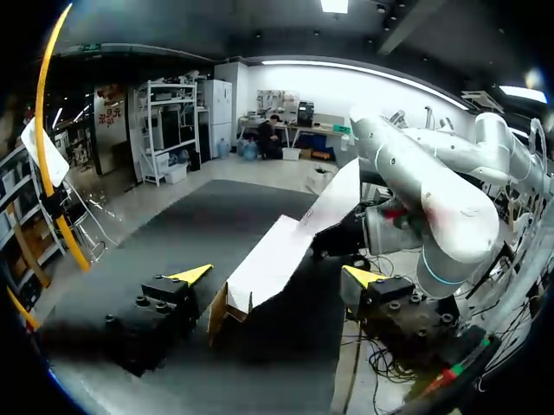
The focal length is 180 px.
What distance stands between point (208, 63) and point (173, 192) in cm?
391.3

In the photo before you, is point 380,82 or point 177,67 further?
point 380,82

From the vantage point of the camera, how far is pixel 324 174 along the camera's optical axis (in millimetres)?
2308

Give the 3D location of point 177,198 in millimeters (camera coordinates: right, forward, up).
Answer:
(-1433, 2304, 63)

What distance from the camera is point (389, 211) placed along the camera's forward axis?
27.6 cm

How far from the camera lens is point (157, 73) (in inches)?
99.83

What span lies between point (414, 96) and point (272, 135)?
399.8cm

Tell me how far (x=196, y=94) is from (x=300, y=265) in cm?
434.4

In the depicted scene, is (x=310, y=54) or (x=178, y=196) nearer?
(x=178, y=196)

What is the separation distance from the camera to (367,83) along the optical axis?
11.502ft

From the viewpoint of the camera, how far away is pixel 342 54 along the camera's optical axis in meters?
3.091

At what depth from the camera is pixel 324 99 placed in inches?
160.26

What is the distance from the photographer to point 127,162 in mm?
2436

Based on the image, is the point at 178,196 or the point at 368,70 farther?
the point at 368,70

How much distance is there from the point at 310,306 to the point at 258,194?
0.535 meters

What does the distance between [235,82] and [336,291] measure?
5.053 metres

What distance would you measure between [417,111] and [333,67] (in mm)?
2508

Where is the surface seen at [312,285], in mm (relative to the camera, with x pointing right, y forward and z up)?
(77, 383, -190)

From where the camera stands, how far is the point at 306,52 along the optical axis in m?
3.340

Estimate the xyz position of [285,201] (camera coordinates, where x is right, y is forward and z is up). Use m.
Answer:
(0.027, 0.741, 0.008)

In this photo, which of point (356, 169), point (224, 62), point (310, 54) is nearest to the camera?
point (356, 169)

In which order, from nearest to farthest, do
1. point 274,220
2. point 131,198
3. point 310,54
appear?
1. point 274,220
2. point 131,198
3. point 310,54

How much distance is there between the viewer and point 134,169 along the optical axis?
8.351 ft
